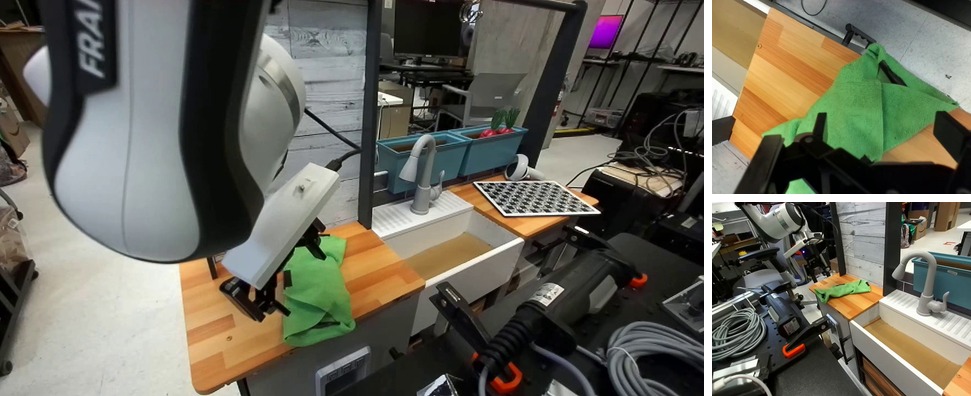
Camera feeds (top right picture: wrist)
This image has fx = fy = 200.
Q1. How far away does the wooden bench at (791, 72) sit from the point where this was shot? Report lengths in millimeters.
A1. 295 millimeters

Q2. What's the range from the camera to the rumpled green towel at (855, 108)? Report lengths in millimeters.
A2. 233 millimeters

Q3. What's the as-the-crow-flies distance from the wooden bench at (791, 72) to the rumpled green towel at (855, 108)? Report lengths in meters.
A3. 0.120 meters

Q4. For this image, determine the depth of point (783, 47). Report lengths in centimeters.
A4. 29.8 centimeters

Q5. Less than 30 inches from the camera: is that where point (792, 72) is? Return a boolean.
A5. true

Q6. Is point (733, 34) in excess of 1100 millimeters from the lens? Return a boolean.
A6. false

